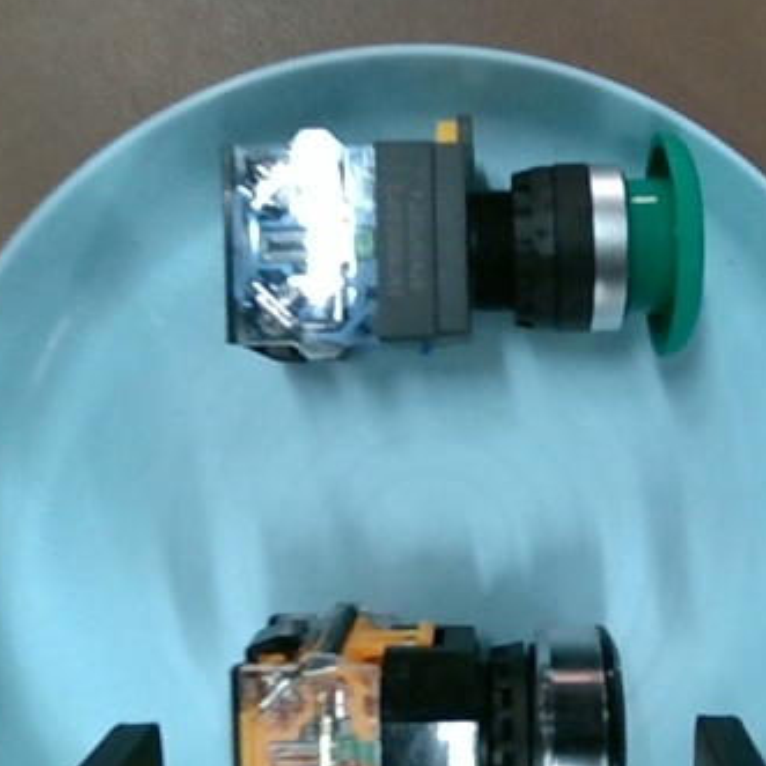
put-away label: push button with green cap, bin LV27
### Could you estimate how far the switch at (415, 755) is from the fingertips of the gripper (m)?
about 0.014 m

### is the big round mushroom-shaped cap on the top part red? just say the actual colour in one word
green

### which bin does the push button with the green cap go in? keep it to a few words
bin LV27

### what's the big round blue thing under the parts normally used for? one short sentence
it's a plate, normally used for serving or holding food.

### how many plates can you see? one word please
one

